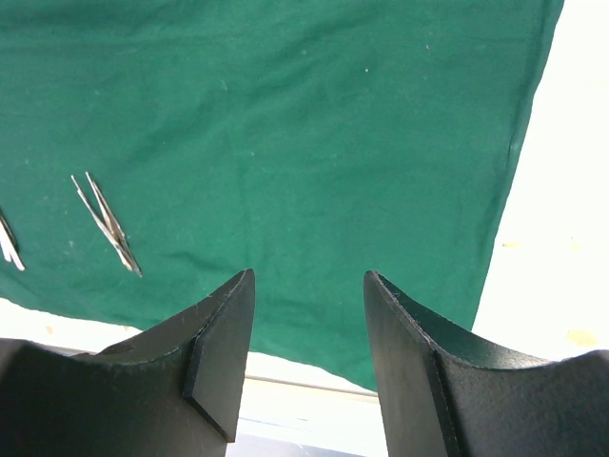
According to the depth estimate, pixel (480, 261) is 10.2 in from the camera.
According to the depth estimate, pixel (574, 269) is 9.6 in from the camera.
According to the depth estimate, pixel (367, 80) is 8.7 in from the camera.
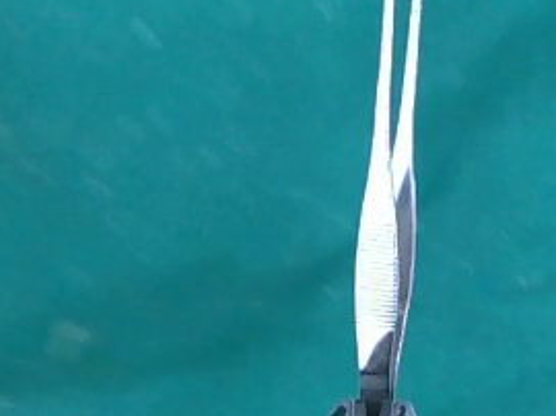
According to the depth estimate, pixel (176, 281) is 7.8 in from the camera.
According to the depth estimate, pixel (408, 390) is 8.4 in from the camera.
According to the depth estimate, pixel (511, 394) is 8.6 in from the camera.
